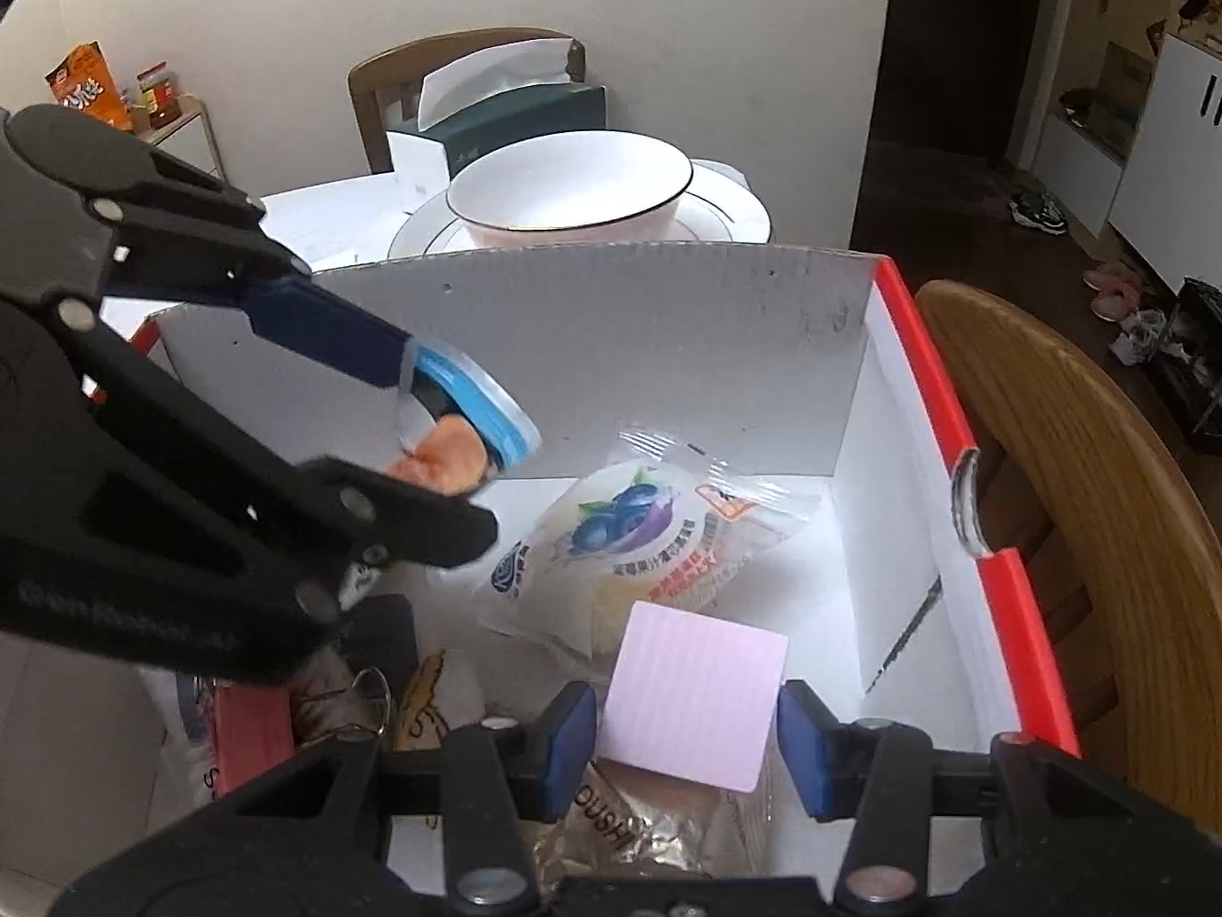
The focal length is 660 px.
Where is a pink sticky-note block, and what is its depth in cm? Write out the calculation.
Position in the image: (695, 699)
Edges: (674, 776), (711, 617)
Size in the image = √((711 − 674)² + (776 − 617)²) = 163 px
True size ≈ 3.9 cm
Depth = focal length × true size / size in the image = 660 × 3.9 / 163 = 15.8 cm
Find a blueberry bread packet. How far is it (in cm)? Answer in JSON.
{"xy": [624, 548], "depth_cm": 19.4}
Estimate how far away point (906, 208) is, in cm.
203.6
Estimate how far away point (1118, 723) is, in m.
0.265
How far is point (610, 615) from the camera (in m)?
0.187
